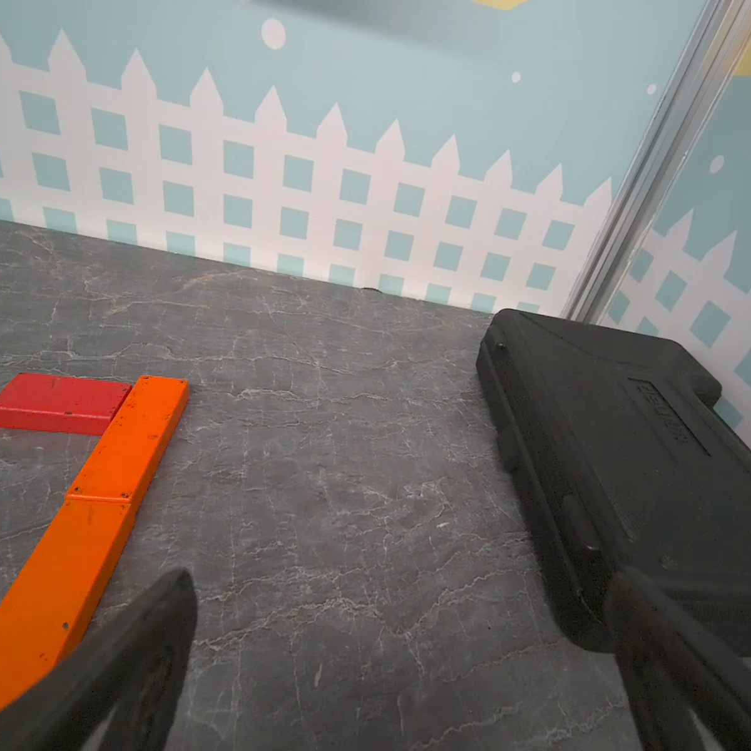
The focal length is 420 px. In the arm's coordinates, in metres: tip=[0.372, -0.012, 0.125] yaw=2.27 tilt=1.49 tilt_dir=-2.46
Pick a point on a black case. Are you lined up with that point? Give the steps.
Black case: pixel (689, 488)
Spot straight below the gripper: below the image
Gap right in the image ≈ 0.169 m
Gap up in the image ≈ 0.110 m
Image right, in the arm's axes = (cos(yaw), sin(yaw)) = (cos(2.27), sin(2.27)) = (-0.644, 0.765)
Image up, in the arm's axes = (-sin(yaw), cos(yaw)) = (-0.765, -0.644)
Move = gap right * image right + gap up * image up = 0.169 * (-0.644, 0.765) + 0.110 * (-0.765, -0.644) = (-0.193, 0.058) m
New position = tip + move = (0.372, -0.012) + (-0.193, 0.058) = (0.179, 0.046) m
Length of the move = sqrt((-0.193)^2 + 0.058^2) = 0.202 m
Lined up (within 0.02 m)? 0.202 >= 0.02, so no
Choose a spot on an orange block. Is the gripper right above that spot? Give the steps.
Orange block: pixel (130, 449)
Spot straight below the gripper: below the image
Gap right in the image ≈ -0.134 m
Gap up in the image ≈ 0.116 m
Image right, in the arm's axes = (cos(yaw), sin(yaw)) = (cos(2.27), sin(2.27)) = (-0.644, 0.765)
Image up, in the arm's axes = (-sin(yaw), cos(yaw)) = (-0.765, -0.644)
Move = gap right * image right + gap up * image up = -0.134 * (-0.644, 0.765) + 0.116 * (-0.765, -0.644) = (-0.002, -0.177) m
New position = tip + move = (0.372, -0.012) + (-0.002, -0.177) = (0.370, -0.189) m
Length of the move = sqrt((-0.002)^2 + (-0.177)^2) = 0.177 m
Lined up (within 0.02 m)? 0.177 >= 0.02, so no
